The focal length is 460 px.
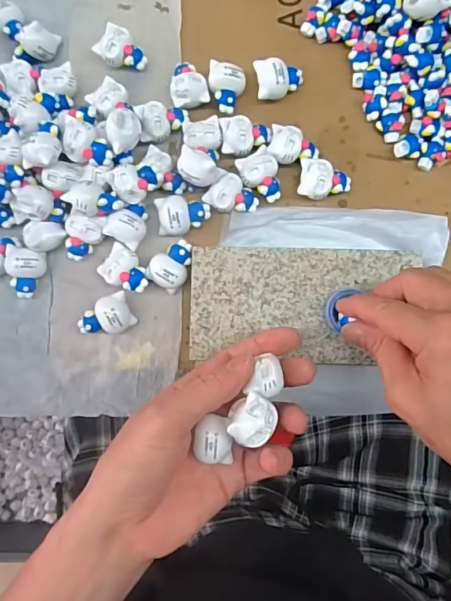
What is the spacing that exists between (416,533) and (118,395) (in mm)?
292

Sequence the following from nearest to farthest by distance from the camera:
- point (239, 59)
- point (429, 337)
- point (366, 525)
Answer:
point (429, 337) < point (239, 59) < point (366, 525)

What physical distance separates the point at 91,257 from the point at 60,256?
24mm

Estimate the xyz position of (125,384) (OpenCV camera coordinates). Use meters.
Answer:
(-0.068, 0.057, 0.311)

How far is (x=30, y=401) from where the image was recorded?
31.7 centimetres

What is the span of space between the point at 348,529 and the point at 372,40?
0.397m

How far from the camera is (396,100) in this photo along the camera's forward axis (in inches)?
12.40

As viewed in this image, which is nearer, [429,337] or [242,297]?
[429,337]

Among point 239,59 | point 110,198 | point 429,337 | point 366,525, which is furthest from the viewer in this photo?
point 366,525

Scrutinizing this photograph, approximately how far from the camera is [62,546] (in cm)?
22.9

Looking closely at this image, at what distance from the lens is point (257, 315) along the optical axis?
29.6cm

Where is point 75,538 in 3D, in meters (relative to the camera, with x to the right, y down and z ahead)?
(-0.074, 0.118, 0.226)

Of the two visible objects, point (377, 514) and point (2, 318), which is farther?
point (377, 514)

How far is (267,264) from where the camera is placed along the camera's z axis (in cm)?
29.8

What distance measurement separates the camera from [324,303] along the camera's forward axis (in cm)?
29.5

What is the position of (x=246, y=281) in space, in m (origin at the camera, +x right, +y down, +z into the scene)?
(0.014, -0.013, 0.298)

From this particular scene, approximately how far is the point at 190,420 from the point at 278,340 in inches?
2.79

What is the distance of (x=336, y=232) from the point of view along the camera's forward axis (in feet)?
1.026

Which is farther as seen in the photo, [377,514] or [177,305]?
[377,514]

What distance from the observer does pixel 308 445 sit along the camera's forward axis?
18.83 inches

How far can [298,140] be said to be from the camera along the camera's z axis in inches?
11.96

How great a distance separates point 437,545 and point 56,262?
0.397m

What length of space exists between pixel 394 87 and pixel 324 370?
0.654 ft
